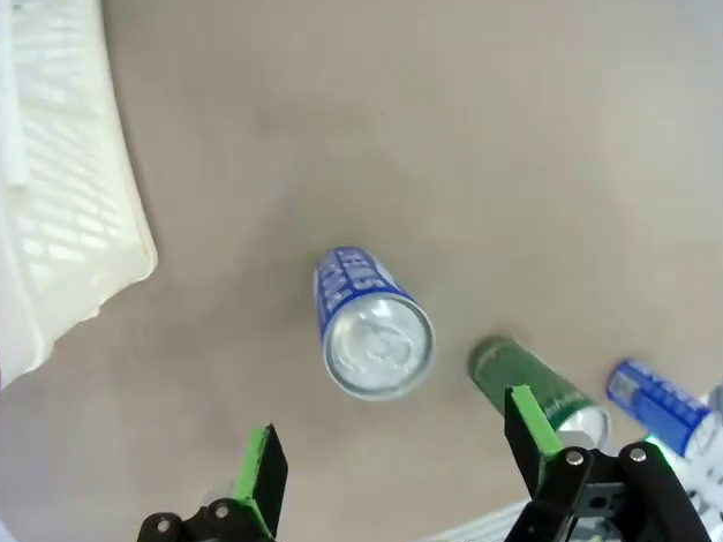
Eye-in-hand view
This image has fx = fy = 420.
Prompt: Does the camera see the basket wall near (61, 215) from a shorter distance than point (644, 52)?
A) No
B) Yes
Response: B

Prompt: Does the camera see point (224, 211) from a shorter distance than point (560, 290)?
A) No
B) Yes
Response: B

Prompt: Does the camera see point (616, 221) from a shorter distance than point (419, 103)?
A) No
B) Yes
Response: A

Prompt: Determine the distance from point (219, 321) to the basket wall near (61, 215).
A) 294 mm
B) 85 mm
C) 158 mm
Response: C

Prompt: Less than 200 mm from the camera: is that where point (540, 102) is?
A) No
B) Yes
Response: A

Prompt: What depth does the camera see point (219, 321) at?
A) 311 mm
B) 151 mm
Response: A

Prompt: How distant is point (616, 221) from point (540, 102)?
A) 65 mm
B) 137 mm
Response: B

